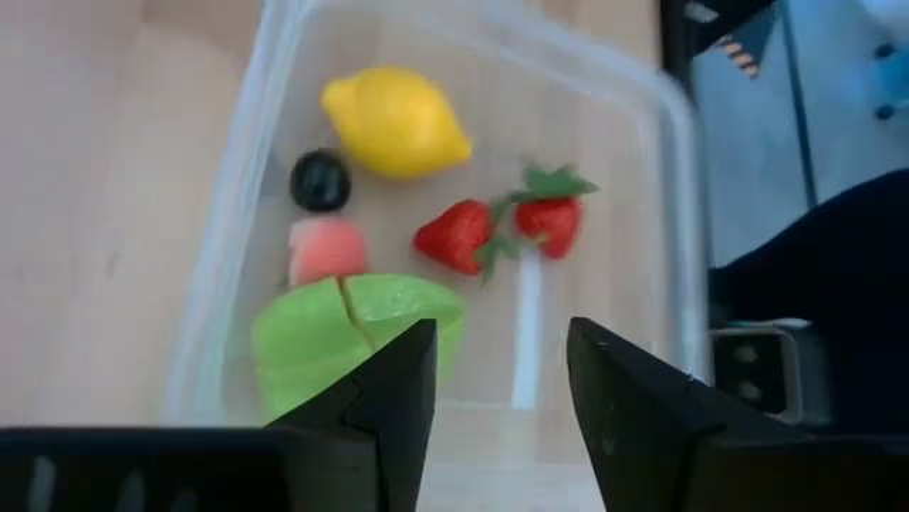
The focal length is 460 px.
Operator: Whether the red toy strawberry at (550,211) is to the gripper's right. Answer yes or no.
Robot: yes
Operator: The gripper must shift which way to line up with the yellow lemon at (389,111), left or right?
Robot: left
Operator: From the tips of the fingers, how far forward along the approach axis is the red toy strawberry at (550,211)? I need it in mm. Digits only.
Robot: 121
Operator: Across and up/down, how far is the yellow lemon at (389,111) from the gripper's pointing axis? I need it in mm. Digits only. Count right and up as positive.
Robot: [-36, 49]
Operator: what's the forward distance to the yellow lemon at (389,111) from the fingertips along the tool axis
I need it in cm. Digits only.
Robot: 8.4
